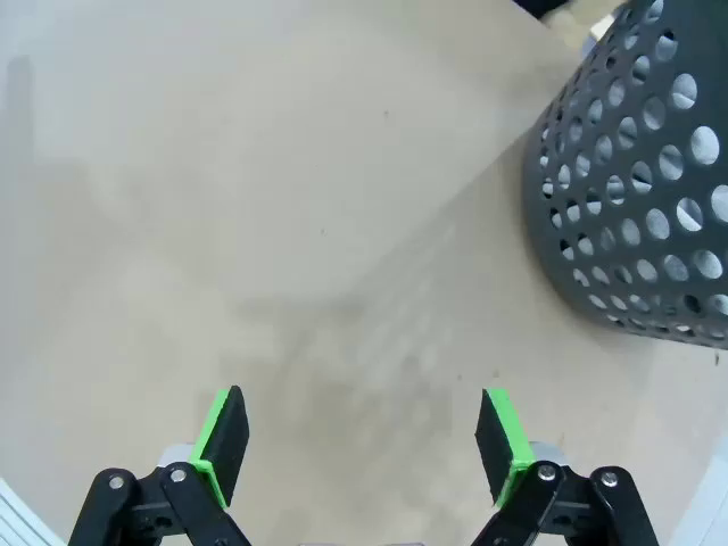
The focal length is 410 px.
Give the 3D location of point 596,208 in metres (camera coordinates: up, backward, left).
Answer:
(0.040, -0.190, -0.122)

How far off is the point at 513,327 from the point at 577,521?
0.194m

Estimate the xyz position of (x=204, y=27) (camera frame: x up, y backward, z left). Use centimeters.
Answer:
(19.4, -25.3, 12.1)

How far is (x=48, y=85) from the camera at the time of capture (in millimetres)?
226

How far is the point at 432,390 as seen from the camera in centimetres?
25.2

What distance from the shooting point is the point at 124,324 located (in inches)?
8.74

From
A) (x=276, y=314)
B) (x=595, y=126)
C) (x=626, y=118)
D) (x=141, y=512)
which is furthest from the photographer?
(x=276, y=314)

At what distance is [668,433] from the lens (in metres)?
0.286

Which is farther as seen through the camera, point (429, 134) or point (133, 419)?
point (429, 134)

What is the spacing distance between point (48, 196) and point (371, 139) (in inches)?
9.03

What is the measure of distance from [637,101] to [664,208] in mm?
49

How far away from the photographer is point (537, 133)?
10.03 inches

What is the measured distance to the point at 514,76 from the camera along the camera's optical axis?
0.968 feet

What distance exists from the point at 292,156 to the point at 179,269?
10.1 centimetres

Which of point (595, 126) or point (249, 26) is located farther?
point (249, 26)

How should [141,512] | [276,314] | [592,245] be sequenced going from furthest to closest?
[276,314], [592,245], [141,512]

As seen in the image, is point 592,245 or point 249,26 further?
point 249,26

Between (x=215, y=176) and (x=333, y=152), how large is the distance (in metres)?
0.078

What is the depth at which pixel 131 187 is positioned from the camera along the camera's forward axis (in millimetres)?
232

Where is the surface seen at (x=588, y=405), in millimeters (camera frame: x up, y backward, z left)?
(-92, -272, -171)

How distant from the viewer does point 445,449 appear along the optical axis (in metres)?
0.249

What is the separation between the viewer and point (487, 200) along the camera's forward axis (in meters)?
0.274

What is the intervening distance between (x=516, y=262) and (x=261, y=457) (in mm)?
211
